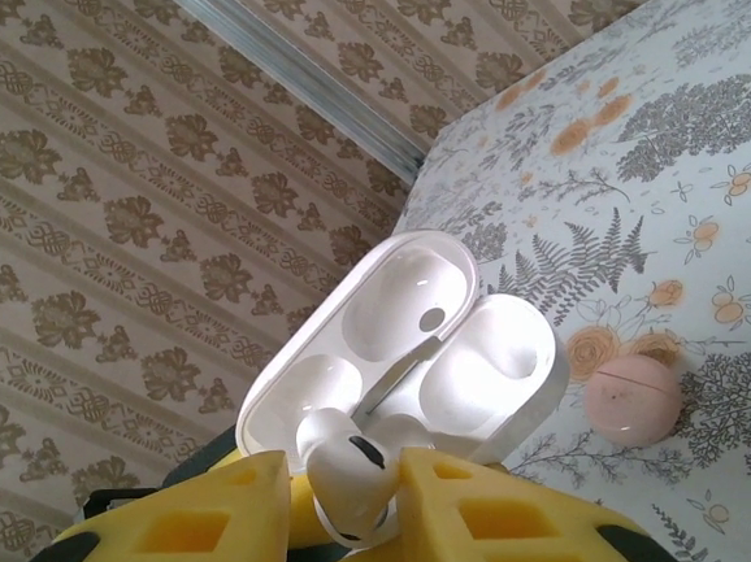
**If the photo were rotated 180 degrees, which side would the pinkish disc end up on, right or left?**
left

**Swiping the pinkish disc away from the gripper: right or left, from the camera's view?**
right

